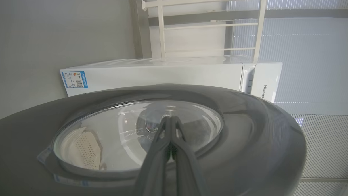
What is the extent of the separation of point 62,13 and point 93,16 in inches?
6.92

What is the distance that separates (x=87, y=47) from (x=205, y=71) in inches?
22.31

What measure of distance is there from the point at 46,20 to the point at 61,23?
0.06 meters

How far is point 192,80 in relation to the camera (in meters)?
0.46

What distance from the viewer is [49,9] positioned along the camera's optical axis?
0.47 metres

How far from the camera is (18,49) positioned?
15.28 inches

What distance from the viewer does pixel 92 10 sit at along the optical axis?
2.201 ft

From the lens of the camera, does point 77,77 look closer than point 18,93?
No

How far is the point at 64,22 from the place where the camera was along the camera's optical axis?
1.741 feet

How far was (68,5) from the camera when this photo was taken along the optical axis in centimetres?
54.3

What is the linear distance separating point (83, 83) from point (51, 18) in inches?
10.17

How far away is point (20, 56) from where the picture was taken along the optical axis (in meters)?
0.40

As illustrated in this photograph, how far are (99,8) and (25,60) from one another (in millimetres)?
476

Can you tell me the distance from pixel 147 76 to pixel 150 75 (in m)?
0.01

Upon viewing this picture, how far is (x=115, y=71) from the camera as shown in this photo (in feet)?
1.57

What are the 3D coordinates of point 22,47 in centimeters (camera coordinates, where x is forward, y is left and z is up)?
(39.9, 46.6, 15.6)

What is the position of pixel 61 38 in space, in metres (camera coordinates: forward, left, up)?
(0.523, 0.437, 0.232)

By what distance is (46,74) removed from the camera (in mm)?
473

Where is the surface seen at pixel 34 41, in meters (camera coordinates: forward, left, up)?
(0.431, 0.457, 0.186)
